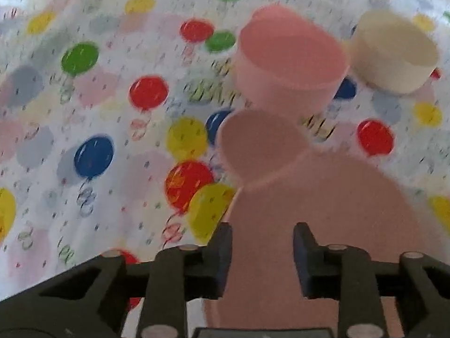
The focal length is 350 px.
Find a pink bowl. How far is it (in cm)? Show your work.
Position in the image: (291, 66)
Edges: (239, 39), (335, 92)
Apparent size = sqrt((335 - 239)^2 + (92 - 39)^2) = 110 px
Physical size: about 10.6 cm
Depth = focal length * physical size / apparent size = 350 * 10.6 / 110 = 33.7 cm
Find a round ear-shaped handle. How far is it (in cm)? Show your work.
Position in the image: (257, 142)
Edges: (234, 112), (279, 171)
Apparent size = sqrt((279 - 234)^2 + (171 - 112)^2) = 74 px
Physical size: about 5.4 cm
Depth = focal length * physical size / apparent size = 350 * 5.4 / 74 = 25.5 cm
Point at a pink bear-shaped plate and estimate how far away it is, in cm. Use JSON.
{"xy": [291, 182], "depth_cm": 25.6}
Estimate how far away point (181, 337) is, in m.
0.058
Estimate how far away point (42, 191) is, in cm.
25.5
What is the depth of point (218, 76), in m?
0.368
